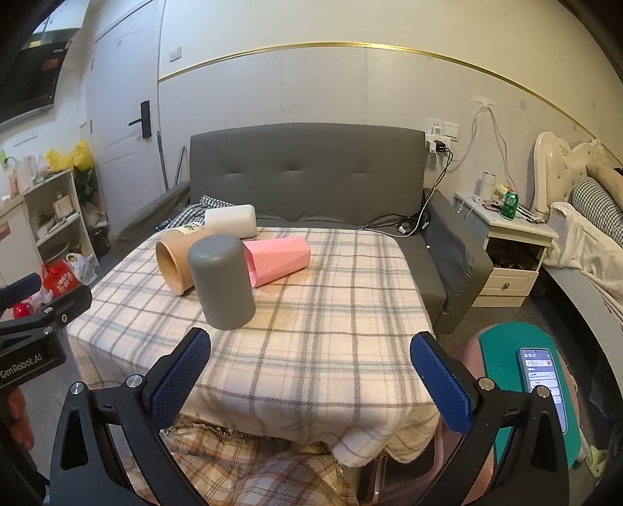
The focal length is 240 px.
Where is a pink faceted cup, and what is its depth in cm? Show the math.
Position in the image: (278, 259)
Endpoints: (275, 238), (282, 277)
Span in the image = sqrt((282 - 275)^2 + (277 - 238)^2) = 40 px
True span ≈ 5.8 cm
Distance from the camera = focal length * true span / span in the image = 240 * 5.8 / 40 = 34.8 cm
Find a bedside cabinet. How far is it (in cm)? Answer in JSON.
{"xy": [506, 249], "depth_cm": 98.3}
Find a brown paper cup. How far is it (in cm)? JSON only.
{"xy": [175, 262], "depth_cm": 28.6}
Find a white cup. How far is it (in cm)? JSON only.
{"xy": [232, 221], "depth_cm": 44.9}
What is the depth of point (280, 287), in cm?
35.0
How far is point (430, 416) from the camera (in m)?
0.199
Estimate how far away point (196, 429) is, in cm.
30.7
